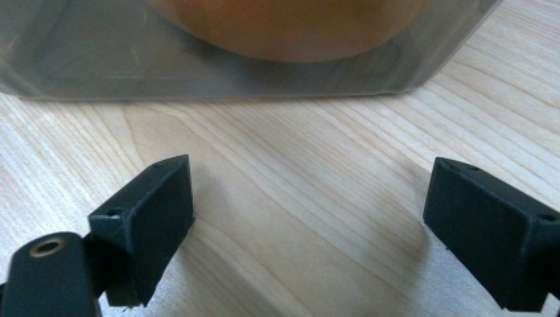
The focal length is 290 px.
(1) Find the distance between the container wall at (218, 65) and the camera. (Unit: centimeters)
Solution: Roughly 10.4 cm.
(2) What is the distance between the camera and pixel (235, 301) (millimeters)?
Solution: Roughly 89 mm.
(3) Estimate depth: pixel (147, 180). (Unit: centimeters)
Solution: Roughly 7.0 cm.
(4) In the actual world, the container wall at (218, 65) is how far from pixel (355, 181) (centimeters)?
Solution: Roughly 6.7 cm.
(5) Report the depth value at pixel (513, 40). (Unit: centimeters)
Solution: Roughly 15.1 cm.
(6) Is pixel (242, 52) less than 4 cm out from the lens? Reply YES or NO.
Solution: NO.
